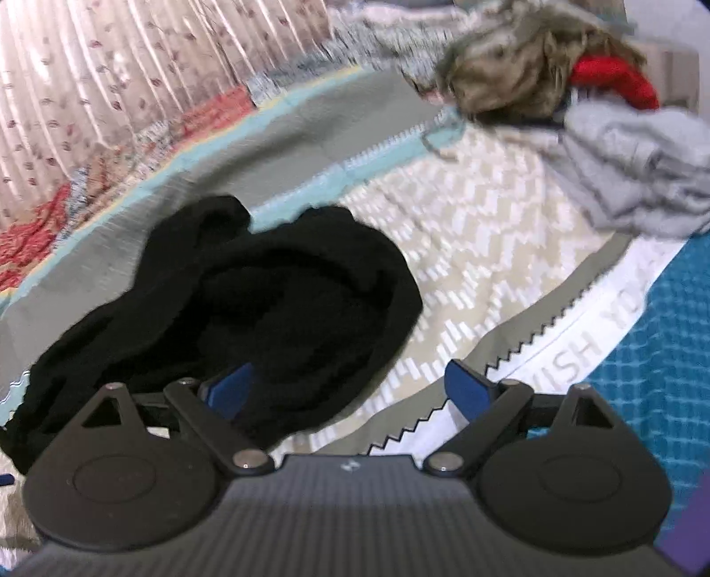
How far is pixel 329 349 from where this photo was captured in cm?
18.4

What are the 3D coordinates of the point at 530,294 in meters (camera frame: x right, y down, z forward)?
(0.092, 0.003, 0.154)

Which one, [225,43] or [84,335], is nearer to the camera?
[84,335]

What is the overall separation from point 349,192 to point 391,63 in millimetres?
367

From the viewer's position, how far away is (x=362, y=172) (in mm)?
341

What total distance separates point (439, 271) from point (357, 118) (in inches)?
14.57

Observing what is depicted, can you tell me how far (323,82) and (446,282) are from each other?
1.574 ft

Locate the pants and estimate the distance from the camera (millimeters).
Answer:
(266, 302), 211 millimeters

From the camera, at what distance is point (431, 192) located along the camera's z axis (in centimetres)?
25.6

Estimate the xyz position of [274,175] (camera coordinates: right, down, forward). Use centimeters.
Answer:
(-11.2, -16.0, 43.8)

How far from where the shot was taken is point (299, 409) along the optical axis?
0.538 ft

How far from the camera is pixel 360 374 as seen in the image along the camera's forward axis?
165 mm

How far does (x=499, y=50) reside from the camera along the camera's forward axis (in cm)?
23.5

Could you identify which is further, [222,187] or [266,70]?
[266,70]

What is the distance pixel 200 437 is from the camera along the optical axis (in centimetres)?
6.3

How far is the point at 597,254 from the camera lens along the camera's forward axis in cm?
15.0

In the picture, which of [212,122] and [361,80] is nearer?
[361,80]

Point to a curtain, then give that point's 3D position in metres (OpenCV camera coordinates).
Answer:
(111, 80), at (-0.857, -0.741, 0.751)

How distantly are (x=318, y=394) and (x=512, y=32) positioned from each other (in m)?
0.341
